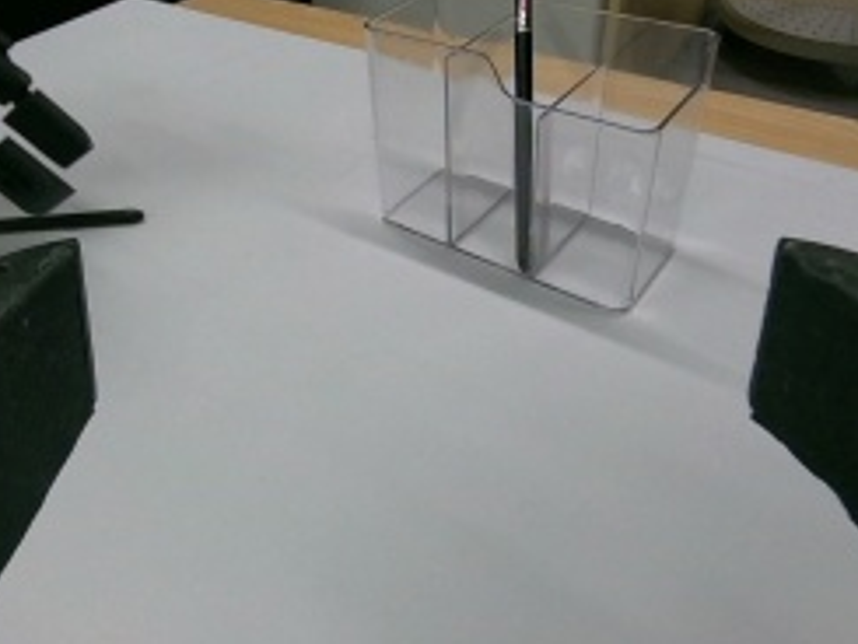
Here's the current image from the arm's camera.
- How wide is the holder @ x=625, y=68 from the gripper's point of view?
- 13 centimetres.
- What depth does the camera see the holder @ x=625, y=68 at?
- 31 centimetres.
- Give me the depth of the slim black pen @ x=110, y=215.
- 39 centimetres.
